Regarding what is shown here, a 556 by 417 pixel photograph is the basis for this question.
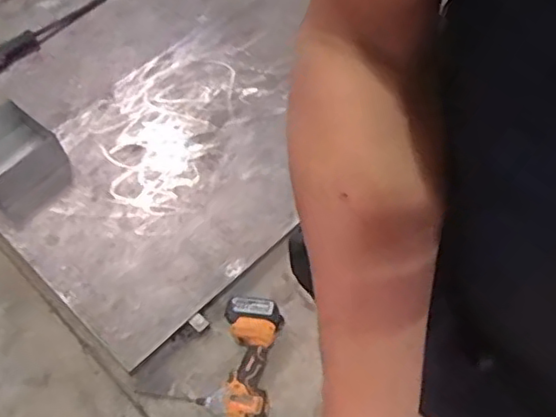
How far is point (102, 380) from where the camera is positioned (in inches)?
56.17

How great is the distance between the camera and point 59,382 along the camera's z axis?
4.737 feet

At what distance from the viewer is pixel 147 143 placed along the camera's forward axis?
173.2 cm

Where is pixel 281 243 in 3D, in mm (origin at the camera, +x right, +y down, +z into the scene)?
(9, 83, 1514)

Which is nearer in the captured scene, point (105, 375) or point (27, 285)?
point (105, 375)

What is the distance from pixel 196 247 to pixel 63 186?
1.627ft

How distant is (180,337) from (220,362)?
105 mm

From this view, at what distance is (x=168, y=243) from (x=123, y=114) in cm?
47.0

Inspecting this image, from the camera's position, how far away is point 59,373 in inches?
57.20

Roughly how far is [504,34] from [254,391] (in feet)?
3.639

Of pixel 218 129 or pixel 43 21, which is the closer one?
pixel 218 129

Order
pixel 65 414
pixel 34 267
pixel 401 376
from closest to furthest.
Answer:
pixel 401 376
pixel 65 414
pixel 34 267

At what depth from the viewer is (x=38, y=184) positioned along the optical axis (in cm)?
170.9

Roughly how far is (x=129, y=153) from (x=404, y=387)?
145.4 centimetres

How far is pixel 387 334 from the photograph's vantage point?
35.0cm

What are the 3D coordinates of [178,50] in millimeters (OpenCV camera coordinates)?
(-295, -469, 1915)

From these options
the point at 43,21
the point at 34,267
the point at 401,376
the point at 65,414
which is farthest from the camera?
the point at 43,21

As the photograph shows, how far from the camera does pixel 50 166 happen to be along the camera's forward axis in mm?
1704

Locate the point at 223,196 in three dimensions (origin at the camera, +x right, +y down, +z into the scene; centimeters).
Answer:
(-13.4, -3.0, 158.4)

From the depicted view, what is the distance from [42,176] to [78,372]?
0.546 m

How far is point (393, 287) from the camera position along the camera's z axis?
352 millimetres

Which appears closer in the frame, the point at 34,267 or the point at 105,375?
the point at 105,375

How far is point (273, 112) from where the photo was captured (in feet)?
5.634
